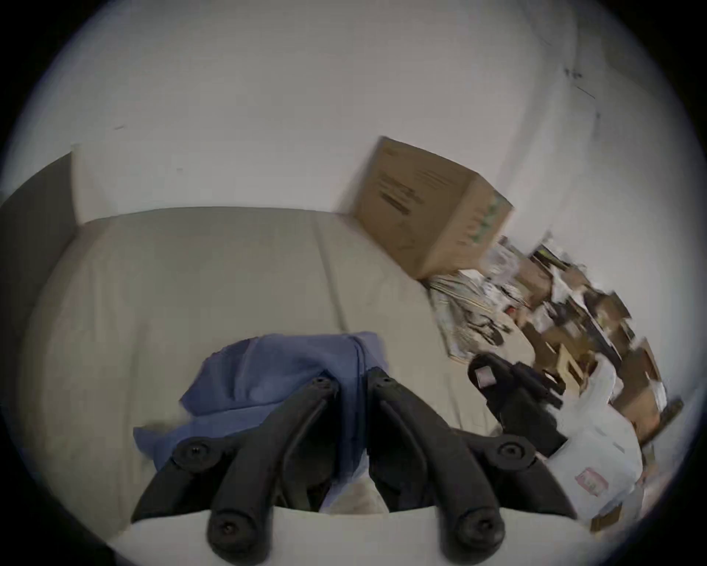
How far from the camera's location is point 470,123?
1.004 metres

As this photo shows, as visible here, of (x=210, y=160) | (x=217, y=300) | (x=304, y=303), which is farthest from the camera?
(x=210, y=160)

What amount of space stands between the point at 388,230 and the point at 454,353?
623mm

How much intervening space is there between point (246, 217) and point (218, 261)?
324 millimetres

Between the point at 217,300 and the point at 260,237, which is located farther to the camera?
the point at 260,237

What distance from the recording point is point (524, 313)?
3.452 feet

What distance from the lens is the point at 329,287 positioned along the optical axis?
2.031 ft

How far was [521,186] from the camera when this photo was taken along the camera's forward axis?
1549mm

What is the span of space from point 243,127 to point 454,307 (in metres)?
1.094

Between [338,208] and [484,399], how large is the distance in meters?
1.117

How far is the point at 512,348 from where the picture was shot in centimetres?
70.9

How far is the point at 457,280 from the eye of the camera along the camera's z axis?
0.761m

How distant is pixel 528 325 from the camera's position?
34.80 inches

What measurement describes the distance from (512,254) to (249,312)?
1.399 m

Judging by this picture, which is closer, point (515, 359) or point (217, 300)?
point (217, 300)

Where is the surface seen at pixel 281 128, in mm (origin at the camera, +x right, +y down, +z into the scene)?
(-309, -661, 698)

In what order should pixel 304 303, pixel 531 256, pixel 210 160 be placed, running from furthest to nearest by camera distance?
1. pixel 531 256
2. pixel 210 160
3. pixel 304 303

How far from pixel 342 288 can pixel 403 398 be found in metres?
0.564

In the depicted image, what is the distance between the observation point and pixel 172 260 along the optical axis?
1.511 feet

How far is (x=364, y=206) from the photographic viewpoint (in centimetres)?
109.7

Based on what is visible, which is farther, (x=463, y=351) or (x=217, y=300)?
(x=463, y=351)

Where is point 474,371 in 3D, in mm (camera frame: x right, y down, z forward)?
(120, 88, 175)

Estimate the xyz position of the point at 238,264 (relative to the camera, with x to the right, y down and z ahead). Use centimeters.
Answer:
(-33.9, -5.8, 55.5)
